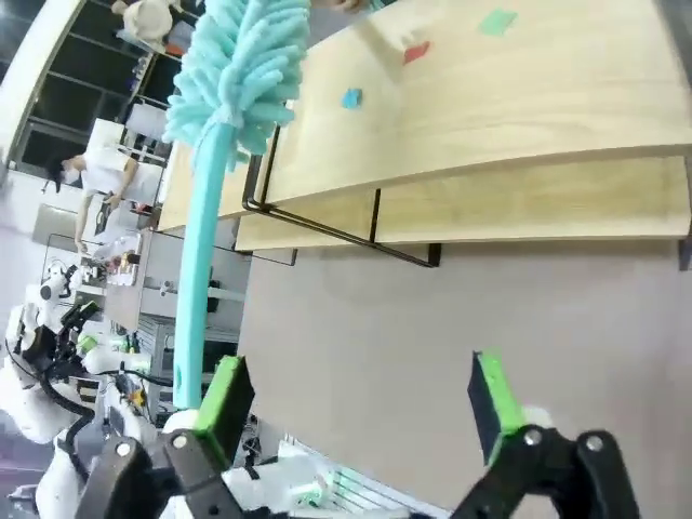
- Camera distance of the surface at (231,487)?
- Around 76.8 cm
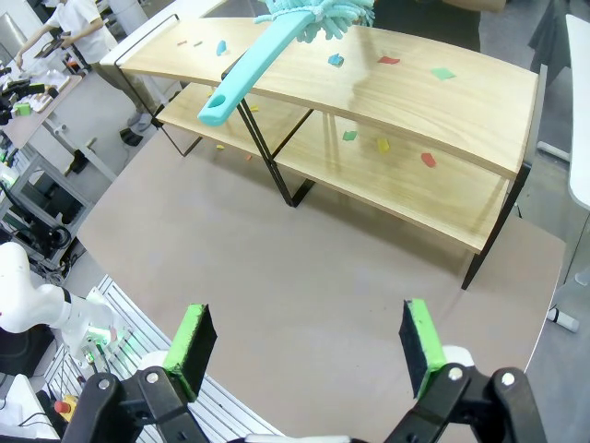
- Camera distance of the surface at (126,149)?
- Around 248.1 cm
